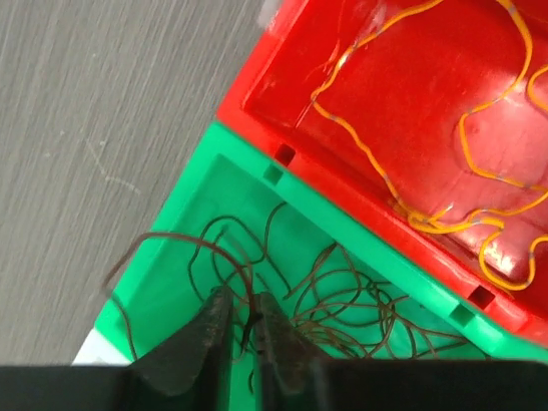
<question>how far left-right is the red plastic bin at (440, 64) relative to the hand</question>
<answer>right: 3.9in</answer>
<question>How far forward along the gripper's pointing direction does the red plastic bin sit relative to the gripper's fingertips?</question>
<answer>4.8in</answer>
